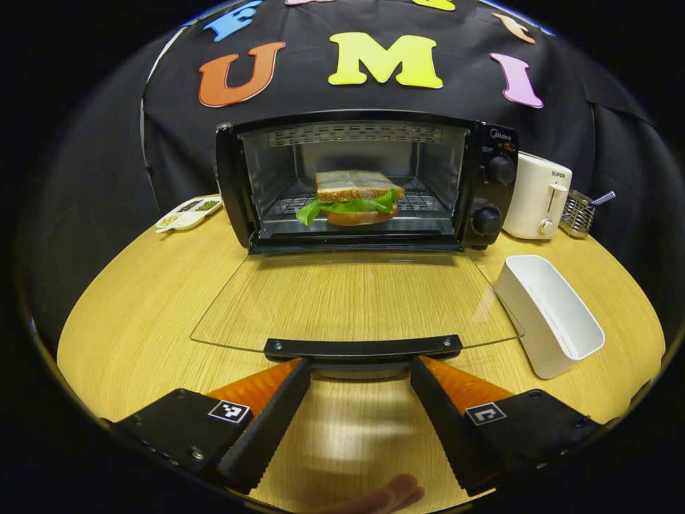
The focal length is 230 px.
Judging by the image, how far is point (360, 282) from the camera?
234 mm

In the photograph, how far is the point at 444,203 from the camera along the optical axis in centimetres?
25.9

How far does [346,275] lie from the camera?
245 mm

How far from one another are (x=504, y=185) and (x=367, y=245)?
0.177 meters

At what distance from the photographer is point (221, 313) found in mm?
209

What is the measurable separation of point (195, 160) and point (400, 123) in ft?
2.283

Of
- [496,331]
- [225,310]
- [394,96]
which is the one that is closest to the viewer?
[496,331]

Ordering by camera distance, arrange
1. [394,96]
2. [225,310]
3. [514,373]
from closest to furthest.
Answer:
1. [514,373]
2. [225,310]
3. [394,96]

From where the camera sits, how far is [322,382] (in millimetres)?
145

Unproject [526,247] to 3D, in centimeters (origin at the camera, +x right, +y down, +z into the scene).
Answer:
(27.9, -1.9, 26.6)

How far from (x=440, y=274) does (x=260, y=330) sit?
197mm

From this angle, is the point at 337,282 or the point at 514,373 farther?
the point at 337,282

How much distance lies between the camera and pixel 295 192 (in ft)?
1.145

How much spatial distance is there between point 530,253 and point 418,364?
276mm

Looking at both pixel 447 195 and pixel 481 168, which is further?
pixel 447 195

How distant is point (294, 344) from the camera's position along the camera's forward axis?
14.8 centimetres

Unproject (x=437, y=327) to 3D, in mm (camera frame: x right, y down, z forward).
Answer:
(81, 69, 176)

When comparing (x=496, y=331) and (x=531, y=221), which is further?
(x=531, y=221)

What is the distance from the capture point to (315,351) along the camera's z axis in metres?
0.142

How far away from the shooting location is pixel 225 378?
0.146m

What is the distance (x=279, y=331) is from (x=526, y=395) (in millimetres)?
189

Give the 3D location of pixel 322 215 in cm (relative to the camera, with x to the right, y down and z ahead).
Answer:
(-2.3, -5.1, 24.8)

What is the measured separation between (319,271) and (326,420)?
0.574 feet
